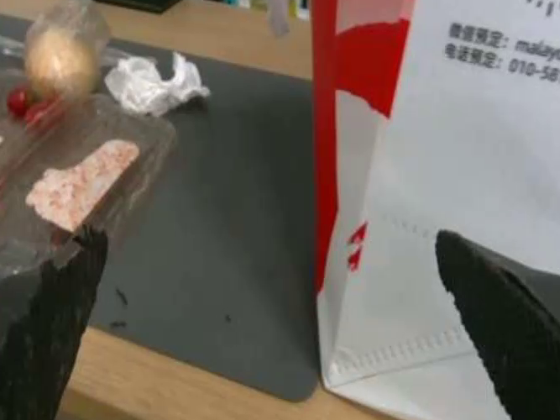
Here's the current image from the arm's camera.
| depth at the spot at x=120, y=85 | 17.1 inches. |
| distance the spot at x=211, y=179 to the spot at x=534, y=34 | 11.0 inches. |
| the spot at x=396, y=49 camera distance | 7.0 inches. |
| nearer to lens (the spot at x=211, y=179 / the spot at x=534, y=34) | The spot at x=534, y=34. |
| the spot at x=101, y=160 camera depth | 14.3 inches. |
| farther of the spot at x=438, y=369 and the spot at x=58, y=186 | The spot at x=58, y=186. |
